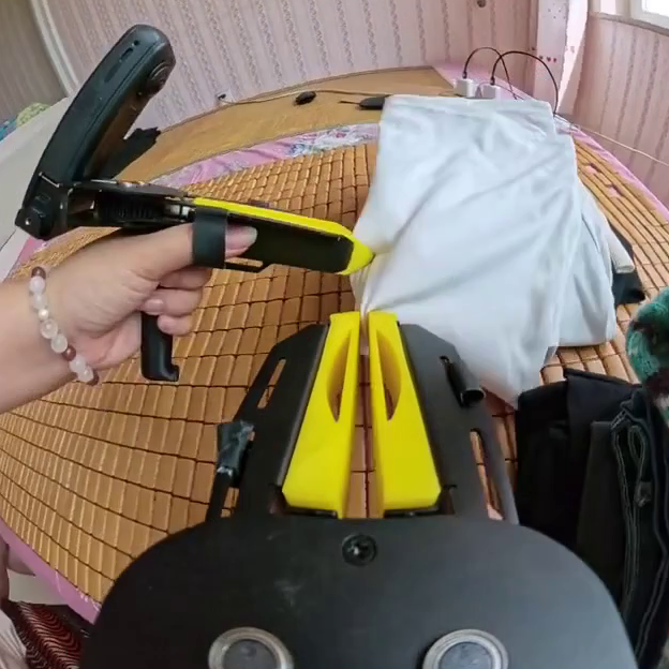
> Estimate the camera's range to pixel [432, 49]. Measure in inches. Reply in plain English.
The camera sees pixel [432, 49] at a depth of 40.0 in.
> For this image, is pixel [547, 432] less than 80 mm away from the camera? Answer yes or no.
No.
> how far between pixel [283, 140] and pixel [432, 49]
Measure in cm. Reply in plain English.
The distance of pixel [283, 140] from pixel [432, 49] is about 112.0 cm.
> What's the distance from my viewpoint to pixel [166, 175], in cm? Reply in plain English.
The camera sees pixel [166, 175] at a depth of 79.2 cm.
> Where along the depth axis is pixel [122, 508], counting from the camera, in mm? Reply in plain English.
The range from the camera to pixel [122, 508] is 251 mm.
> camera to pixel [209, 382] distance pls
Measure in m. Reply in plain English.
Seen from the camera, pixel [209, 382] lies at a depth of 0.316 m.
